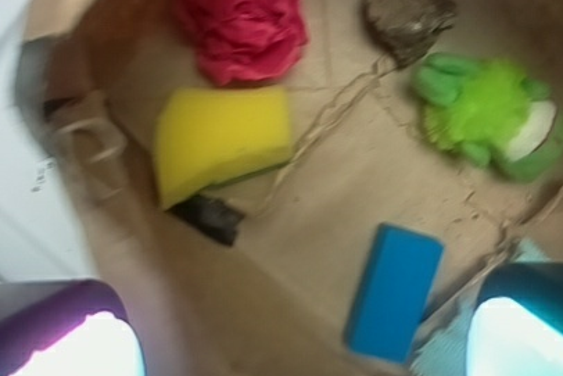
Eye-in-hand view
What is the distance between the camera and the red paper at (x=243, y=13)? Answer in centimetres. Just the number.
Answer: 17.7
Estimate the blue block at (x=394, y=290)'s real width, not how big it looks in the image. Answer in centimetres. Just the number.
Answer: 3.2
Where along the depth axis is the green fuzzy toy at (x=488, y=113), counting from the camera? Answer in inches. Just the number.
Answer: 7.3
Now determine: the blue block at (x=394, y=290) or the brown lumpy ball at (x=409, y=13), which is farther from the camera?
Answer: blue block
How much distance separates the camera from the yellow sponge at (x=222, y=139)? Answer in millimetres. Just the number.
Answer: 181
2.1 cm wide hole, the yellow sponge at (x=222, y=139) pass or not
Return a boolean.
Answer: false
